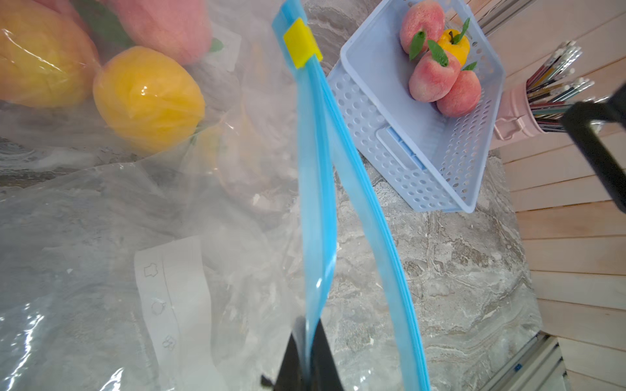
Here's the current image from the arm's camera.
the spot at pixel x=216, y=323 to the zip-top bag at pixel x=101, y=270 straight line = 4.1 inches
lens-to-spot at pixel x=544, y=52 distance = 18.3 inches
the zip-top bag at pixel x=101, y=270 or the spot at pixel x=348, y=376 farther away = the spot at pixel x=348, y=376
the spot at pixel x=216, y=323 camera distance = 8.1 inches
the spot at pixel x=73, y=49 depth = 6.1 inches
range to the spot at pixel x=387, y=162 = 11.9 inches
